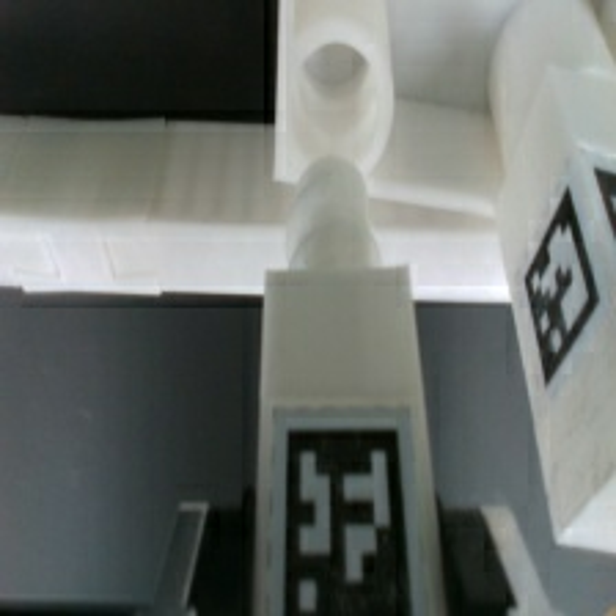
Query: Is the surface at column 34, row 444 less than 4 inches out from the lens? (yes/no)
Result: no
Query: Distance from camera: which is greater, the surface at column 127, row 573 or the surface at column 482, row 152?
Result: That would be the surface at column 127, row 573.
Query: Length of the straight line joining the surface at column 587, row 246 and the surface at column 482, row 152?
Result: Estimated: 2.1 inches.
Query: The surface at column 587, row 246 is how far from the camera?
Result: Approximately 3.9 inches.
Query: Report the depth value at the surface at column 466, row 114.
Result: 6.1 inches, roughly.
